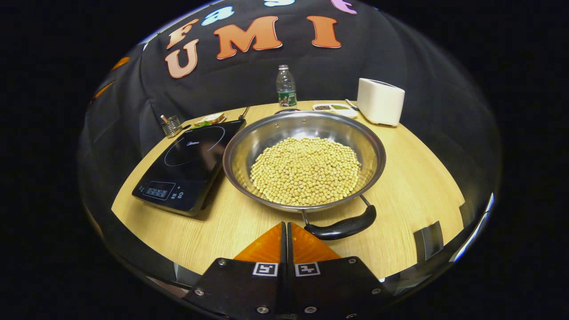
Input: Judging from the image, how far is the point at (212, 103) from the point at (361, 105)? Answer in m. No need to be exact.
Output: The direct distance between the point at (212, 103) and the point at (361, 105) works out to 0.77 meters.
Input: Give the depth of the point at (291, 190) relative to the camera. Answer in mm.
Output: Looking through the camera, the point at (291, 190) is about 200 millimeters away.
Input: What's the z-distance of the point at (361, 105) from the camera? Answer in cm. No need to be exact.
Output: From where the picture was taken, the point at (361, 105) is about 45 centimeters away.
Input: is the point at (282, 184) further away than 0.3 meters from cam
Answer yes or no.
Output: No
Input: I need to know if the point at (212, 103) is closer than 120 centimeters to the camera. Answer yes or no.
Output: Yes
